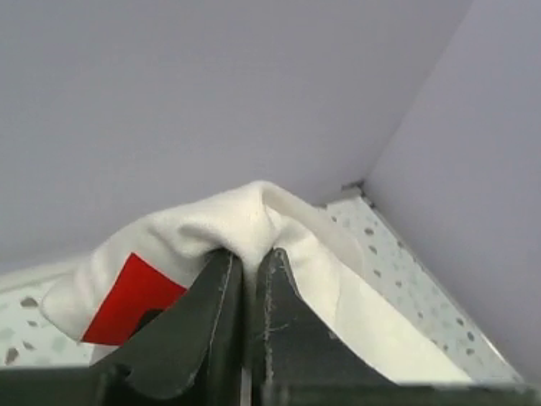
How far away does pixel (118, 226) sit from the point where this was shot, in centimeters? Estimated at 74.8 cm.
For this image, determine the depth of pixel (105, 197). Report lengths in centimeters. Around 69.2 cm.
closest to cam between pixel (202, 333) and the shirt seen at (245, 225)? Pretty sure it's pixel (202, 333).
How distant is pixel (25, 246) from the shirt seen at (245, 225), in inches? Around 24.2 in.
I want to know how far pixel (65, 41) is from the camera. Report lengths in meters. It's roughly 0.504 m from the lens.
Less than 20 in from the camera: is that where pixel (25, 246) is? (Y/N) N
